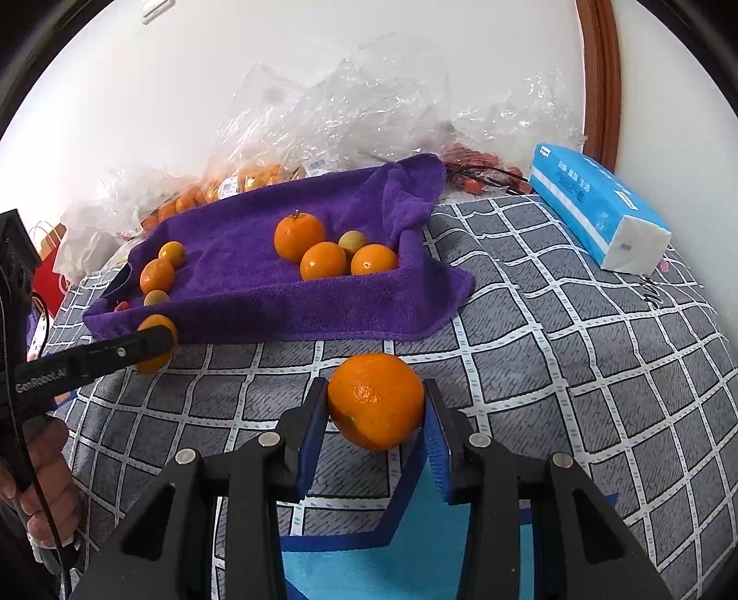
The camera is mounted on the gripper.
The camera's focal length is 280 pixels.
**To be at the blue tissue pack, must the large round orange at (375, 394) go farther from the camera or closer to it?**
farther

**In image coordinates, is the large round orange at (375, 394) located right or left of the purple towel at (234, 292)?**
right

**Is the large round orange at (375, 394) too wide for the jaws at an opening of 2 centimeters? True or false?**
true

**If a person carried the large round orange at (375, 394) to the purple towel at (234, 292), would they be moving it farther from the camera or closer to the camera?**
farther

**The purple towel at (234, 292) stays put; if you carried the blue tissue pack there, would you move it right or left across the image?**
left

